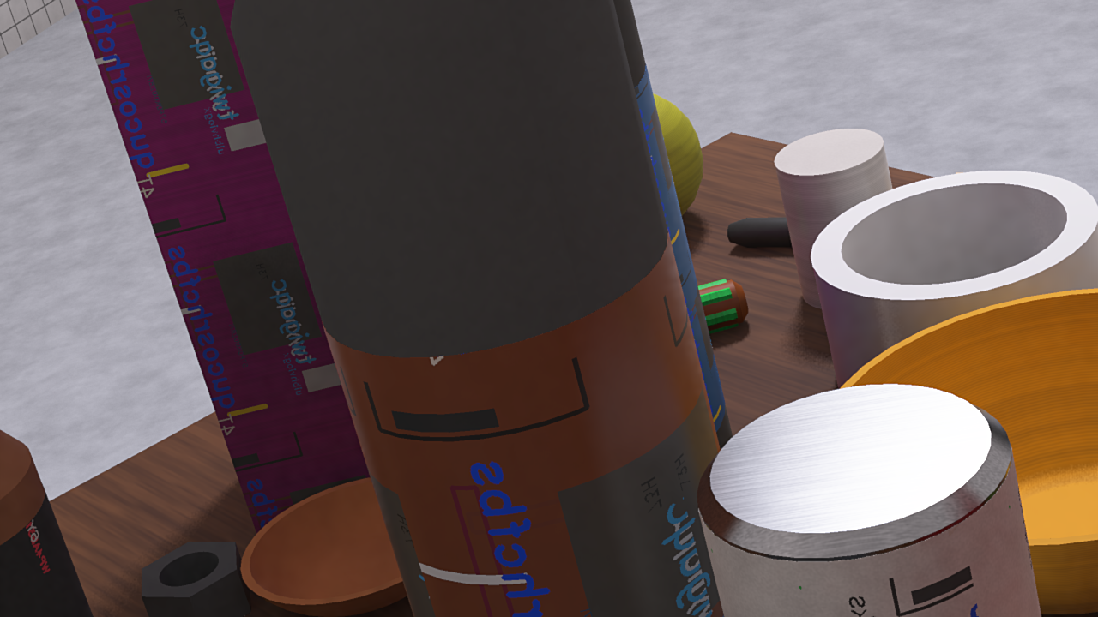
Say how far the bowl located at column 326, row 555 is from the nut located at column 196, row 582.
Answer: approx 4.6 centimeters
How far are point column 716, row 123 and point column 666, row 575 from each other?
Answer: ~291.5 centimeters
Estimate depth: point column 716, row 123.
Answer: Somewhere near 345.3 centimeters.
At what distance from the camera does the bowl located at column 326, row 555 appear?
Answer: 77.3 centimeters.
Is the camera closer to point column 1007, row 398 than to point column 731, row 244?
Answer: Yep
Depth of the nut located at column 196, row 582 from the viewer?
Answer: The nut located at column 196, row 582 sits about 75.1 centimeters away.
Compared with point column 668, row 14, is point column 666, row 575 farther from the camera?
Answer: Nope
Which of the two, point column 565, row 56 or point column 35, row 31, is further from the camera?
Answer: point column 35, row 31
